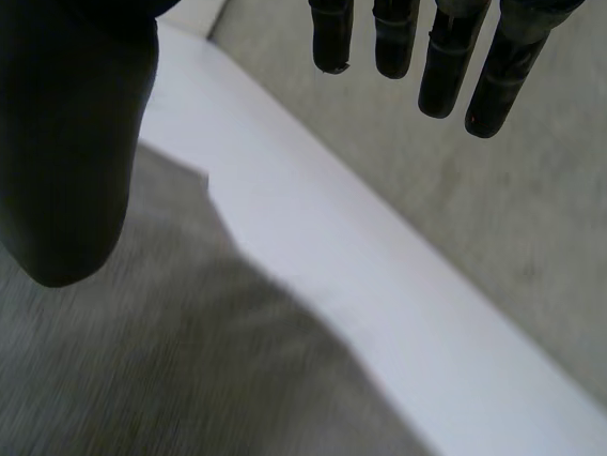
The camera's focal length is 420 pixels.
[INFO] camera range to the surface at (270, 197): 0.467m
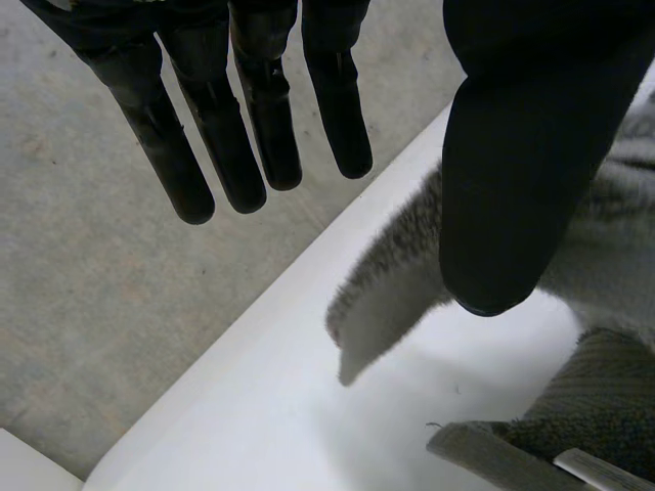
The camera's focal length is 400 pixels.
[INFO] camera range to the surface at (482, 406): 0.219m
